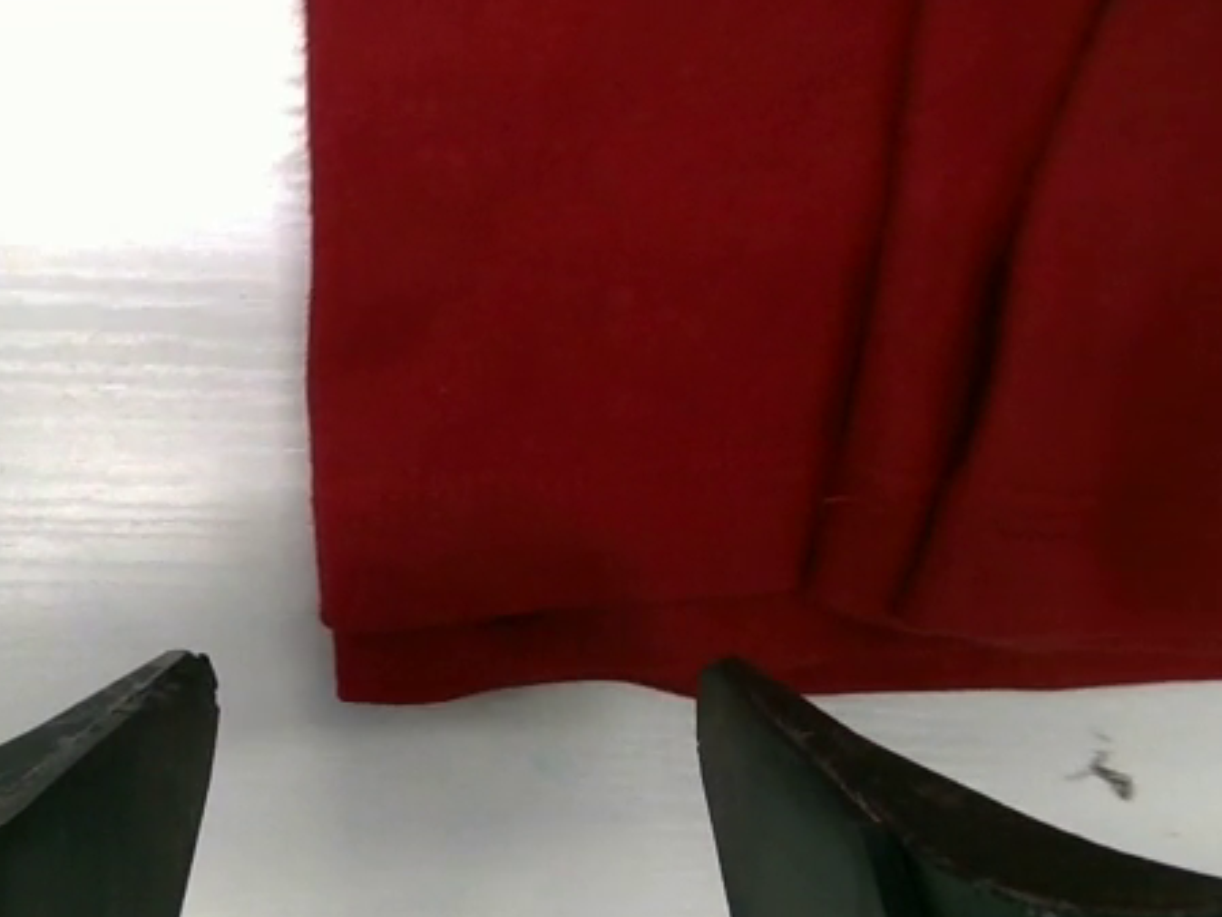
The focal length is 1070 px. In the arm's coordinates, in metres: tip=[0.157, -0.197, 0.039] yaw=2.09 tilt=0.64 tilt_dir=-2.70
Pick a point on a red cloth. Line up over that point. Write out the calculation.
Red cloth: at (619, 194)
Spot straight below the gripper: (452, 623)
Offset right in the image ≈ 0.026 m
Offset up in the image ≈ 0.067 m
Image right, in the arm's axes = (cos(yaw), sin(yaw)) = (cos(2.09), sin(2.09)) = (-0.496, 0.868)
Image up, in the arm's axes = (-sin(yaw), cos(yaw)) = (-0.868, -0.496)
Move = offset right × image right + offset up × image up = 0.026 × (-0.496, 0.868) + 0.067 × (-0.868, -0.496) = (-0.071, -0.011) m
Target = tip + move = (0.157, -0.197) + (-0.071, -0.011) = (0.086, -0.208) m
Length of the move = √((-0.071)² + (-0.011)²) = 0.072 m
Already lined up (within 0.02 m)? 0.072 ≥ 0.02, so no
